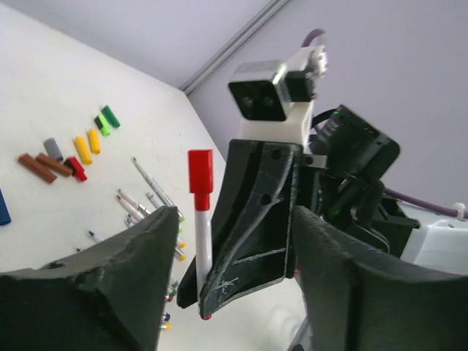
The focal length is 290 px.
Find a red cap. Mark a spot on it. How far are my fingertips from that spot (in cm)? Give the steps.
Where the fingertips would meet: at (234, 213), depth ≈ 14.9 cm
Red cap: at (200, 159), depth ≈ 15.1 cm
Forward = object depth - fingertip depth = 15.1 - 14.9 = 0.2 cm
Right of the fingertips ≈ -1.8 cm
Down from the fingertips ≈ -2.8 cm
Total distance = √(forward² + right² + down²) = √(0.2² + (-1.8)² + (-2.8)²) = 3.3 cm
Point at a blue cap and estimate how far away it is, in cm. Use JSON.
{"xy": [5, 219], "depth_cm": 26.3}
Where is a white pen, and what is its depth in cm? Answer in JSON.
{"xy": [126, 205], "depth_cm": 40.1}
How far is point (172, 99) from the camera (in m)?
0.778
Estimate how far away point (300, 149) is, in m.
0.206
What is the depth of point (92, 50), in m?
0.591
